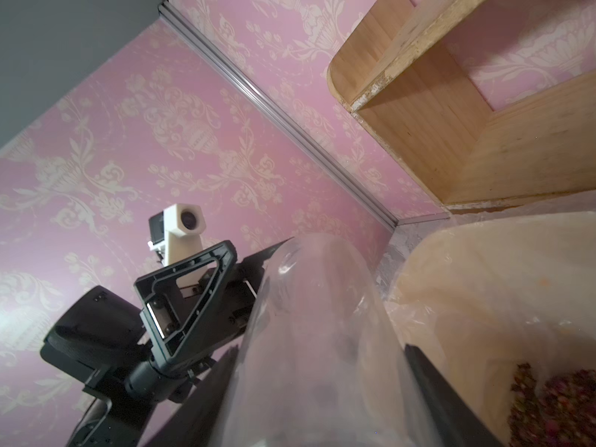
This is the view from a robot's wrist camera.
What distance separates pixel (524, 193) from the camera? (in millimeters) 277
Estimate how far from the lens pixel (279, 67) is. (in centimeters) 66.7
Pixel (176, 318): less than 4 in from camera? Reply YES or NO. NO
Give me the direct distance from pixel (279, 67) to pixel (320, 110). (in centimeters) 14.6
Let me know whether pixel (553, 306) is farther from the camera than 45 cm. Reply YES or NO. NO
